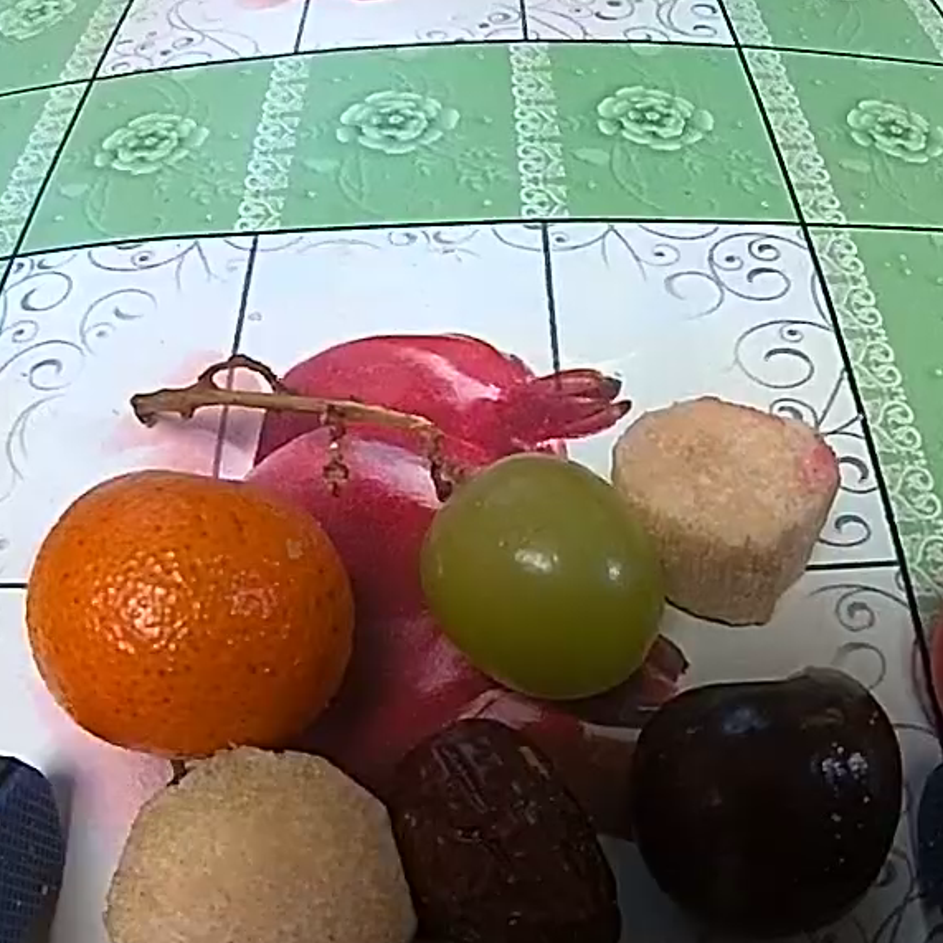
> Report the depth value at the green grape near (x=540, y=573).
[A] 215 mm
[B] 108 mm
B
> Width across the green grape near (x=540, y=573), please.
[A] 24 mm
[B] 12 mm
A
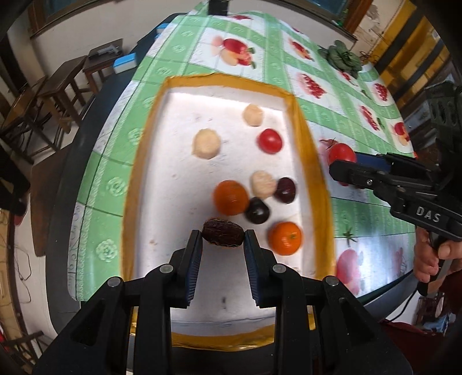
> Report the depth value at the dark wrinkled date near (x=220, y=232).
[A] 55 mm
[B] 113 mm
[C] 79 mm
B
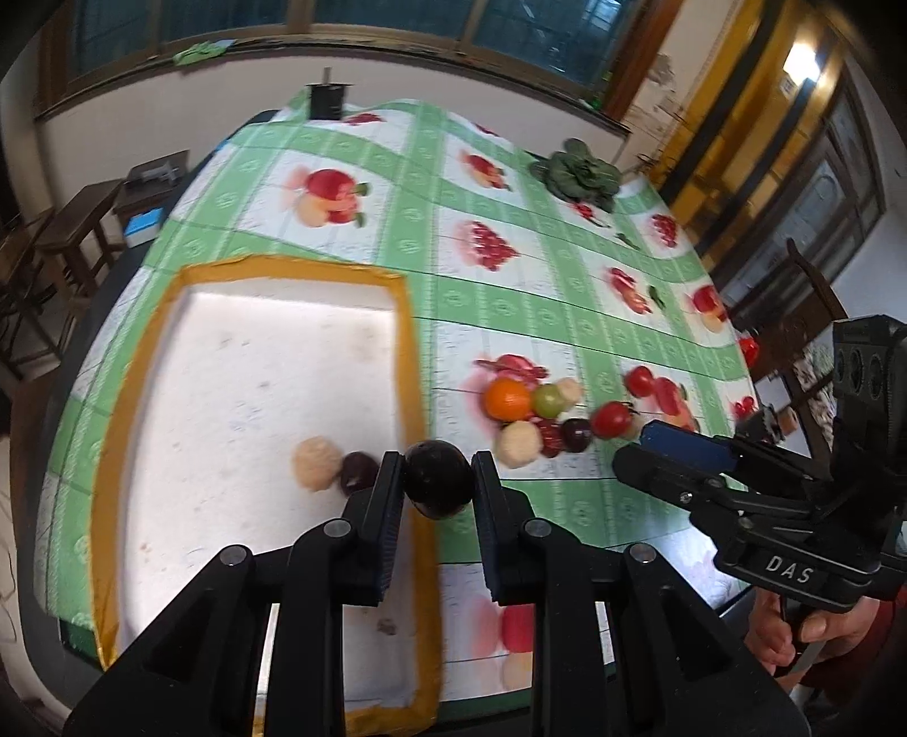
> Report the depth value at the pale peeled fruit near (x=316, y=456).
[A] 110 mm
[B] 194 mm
B
